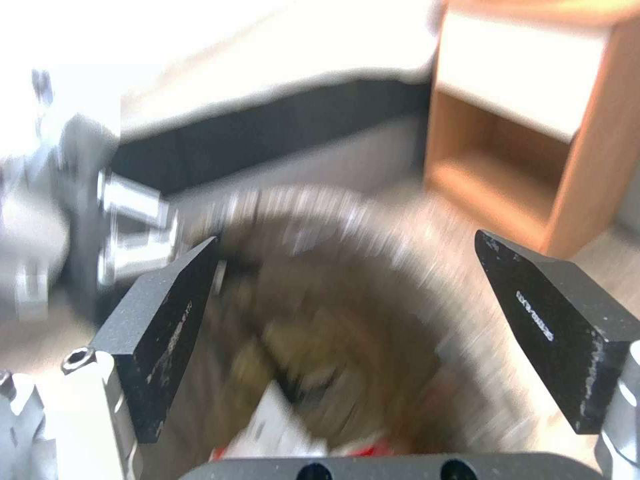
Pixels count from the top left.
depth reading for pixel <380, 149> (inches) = 39.6
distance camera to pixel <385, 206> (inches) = 42.1
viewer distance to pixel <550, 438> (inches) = 21.0
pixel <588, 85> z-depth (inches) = 22.3
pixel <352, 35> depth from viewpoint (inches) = 29.9
